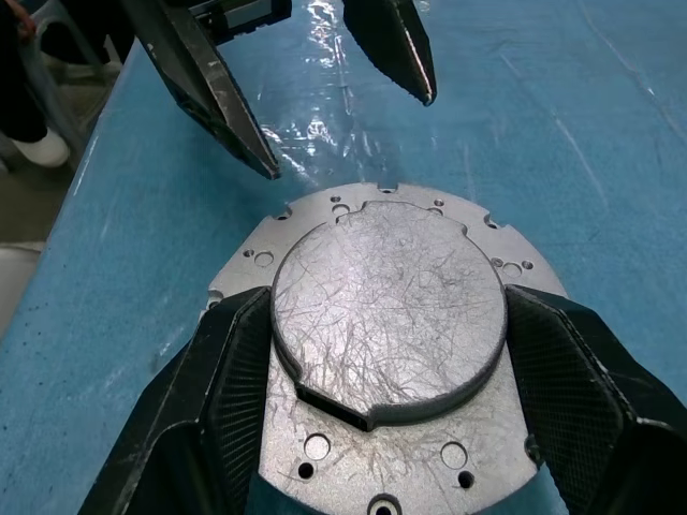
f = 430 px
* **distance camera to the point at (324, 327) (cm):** 9
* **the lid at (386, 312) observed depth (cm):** 9
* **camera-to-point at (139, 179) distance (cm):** 18
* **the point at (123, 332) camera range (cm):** 14
